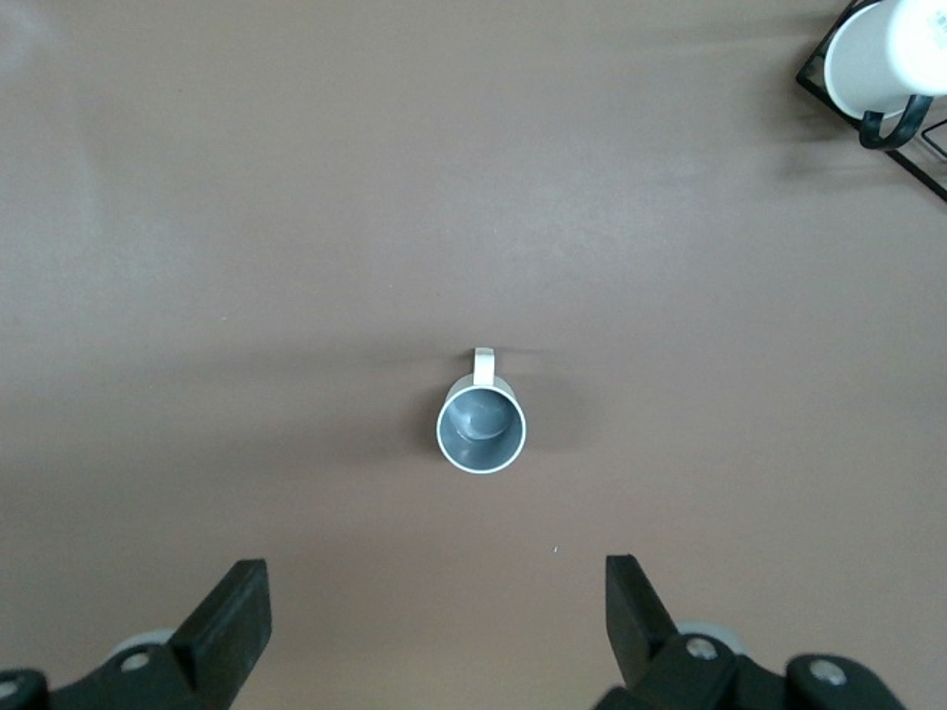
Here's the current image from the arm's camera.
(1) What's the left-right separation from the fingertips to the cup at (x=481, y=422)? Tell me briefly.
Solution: Roughly 2.0 cm to the right.
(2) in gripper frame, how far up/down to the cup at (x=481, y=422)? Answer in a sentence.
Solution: The gripper should go 5.9 cm down.
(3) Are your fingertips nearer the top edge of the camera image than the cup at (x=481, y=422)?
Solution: No.
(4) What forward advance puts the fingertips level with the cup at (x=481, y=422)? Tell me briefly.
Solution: Roughly 43.5 cm ahead of the tips.
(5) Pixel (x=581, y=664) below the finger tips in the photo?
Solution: Yes.
